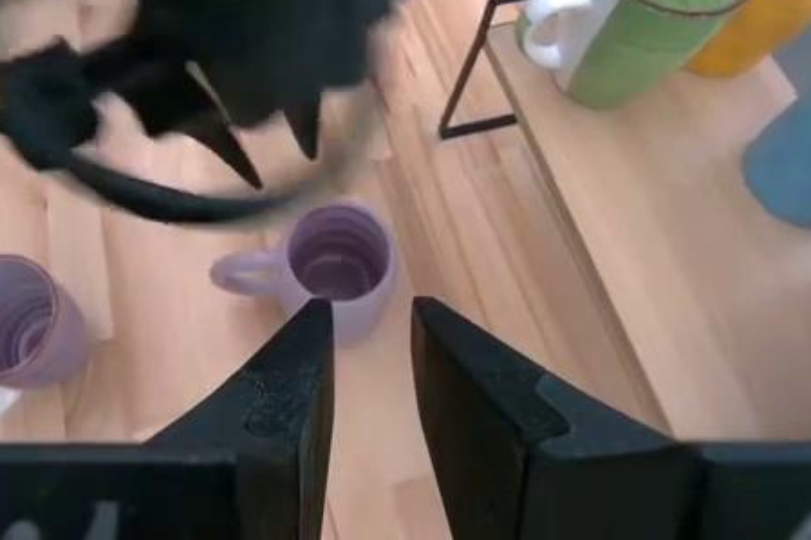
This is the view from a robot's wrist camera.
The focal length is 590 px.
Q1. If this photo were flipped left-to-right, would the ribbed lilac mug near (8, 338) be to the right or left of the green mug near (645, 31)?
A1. Right

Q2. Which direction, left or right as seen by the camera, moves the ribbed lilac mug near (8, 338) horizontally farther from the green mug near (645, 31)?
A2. Left

